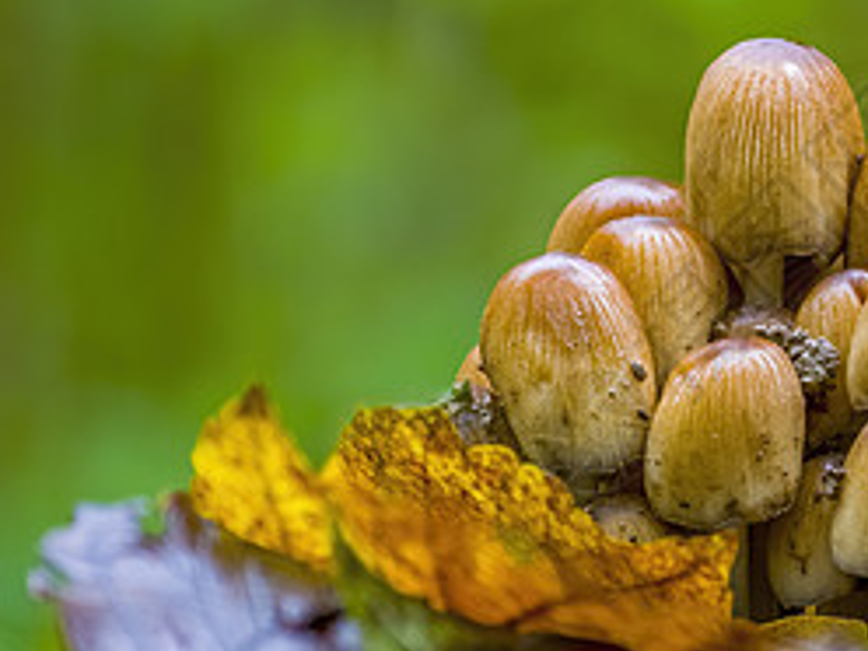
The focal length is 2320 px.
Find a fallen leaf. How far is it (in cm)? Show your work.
Pixel: (467, 530)
Endpoints: (201, 446), (754, 635)
Size in the image = sqrt((754 - 201)**2 + (635 - 446)**2) = 584 px
True size ~ 5.5 cm
Distance from the camera = focal length * true size / size in the image = 2320 * 5.5 / 584 = 21.8 cm
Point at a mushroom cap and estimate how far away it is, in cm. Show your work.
Pixel: (771, 159)
Endpoints: (764, 302), (778, 40)
Size in the image = sqrt((778 - 764)**2 + (302 - 40)**2) = 262 px
True size ~ 3.0 cm
Distance from the camera = focal length * true size / size in the image = 2320 * 3.0 / 262 = 26.6 cm
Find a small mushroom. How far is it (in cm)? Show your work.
Pixel: (729, 446)
Endpoints: (736, 610), (740, 341)
Size in the image = sqrt((740 - 736)**2 + (610 - 341)**2) = 269 px
True size ~ 2.9 cm
Distance from the camera = focal length * true size / size in the image = 2320 * 2.9 / 269 = 25.0 cm
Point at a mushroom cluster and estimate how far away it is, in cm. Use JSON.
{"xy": [859, 327], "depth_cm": 25.3}
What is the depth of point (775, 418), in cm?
24.6
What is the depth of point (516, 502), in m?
0.228
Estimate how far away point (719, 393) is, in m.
0.244
